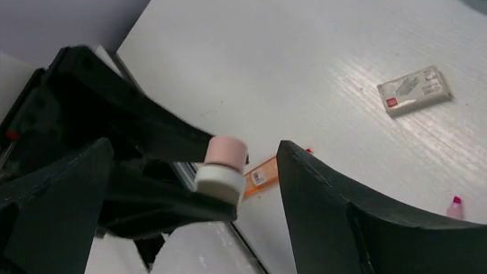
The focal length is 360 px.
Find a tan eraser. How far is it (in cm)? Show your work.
Pixel: (227, 150)
Edge pixels: (208, 147), (245, 157)
Span in the image = √((245 − 208)² + (157 − 147)²) = 38 px
Actual span ≈ 2.3 cm
Distance = focal length × actual span / span in the image = 360 × 2.3 / 38 = 21.8 cm
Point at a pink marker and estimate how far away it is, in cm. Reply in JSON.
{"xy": [455, 209], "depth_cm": 29.7}
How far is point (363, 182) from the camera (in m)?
0.352
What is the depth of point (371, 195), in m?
0.088
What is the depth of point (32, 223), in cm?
8.4
